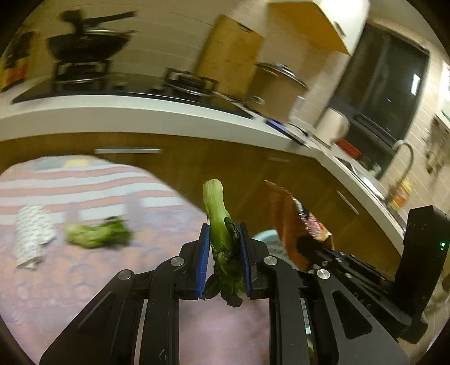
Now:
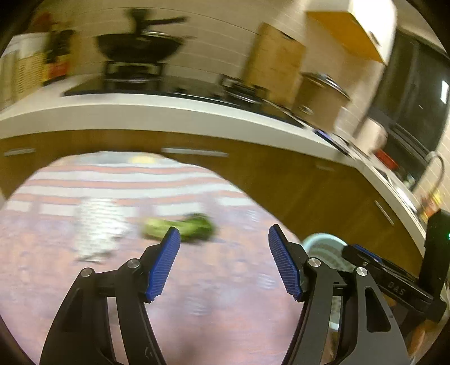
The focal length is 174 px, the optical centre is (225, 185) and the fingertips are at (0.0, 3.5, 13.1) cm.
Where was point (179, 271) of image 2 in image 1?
[98, 278]
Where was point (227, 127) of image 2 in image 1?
[167, 122]
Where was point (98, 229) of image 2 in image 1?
[29, 237]
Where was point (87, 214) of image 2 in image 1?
[22, 222]
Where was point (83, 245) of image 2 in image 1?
[20, 253]
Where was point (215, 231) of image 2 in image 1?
[132, 235]
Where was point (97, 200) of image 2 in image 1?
[31, 207]
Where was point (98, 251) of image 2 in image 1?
[30, 258]
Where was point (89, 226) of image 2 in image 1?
[23, 234]
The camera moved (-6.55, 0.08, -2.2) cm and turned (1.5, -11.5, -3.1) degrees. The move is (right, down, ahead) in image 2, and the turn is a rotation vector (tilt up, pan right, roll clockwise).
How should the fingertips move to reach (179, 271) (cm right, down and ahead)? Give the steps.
Same point in image 1: (98, 278)
Lens distortion: too large to triangulate
Estimated depth ≈ 18.3 cm
Right of the camera ≈ -5.4 cm
Down from the camera ≈ 10.2 cm
From the fingertips = (right, down, depth) - fingertips = (-5.4, 10.2, 18.3) - (0.0, 3.5, 13.1) = (-5.4, 6.7, 5.2) cm
Between the fingers? no
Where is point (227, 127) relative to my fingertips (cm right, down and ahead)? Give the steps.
Same point in image 1: (167, 122)
Lens distortion: too large to triangulate
Estimated depth ≈ 34.4 cm
Right of the camera ≈ 0.4 cm
Down from the camera ≈ -12.2 cm
From the fingertips = (right, down, depth) - fingertips = (0.4, -12.2, 34.4) - (0.0, 3.5, 13.1) = (0.4, -15.7, 21.3) cm
Between the fingers? no
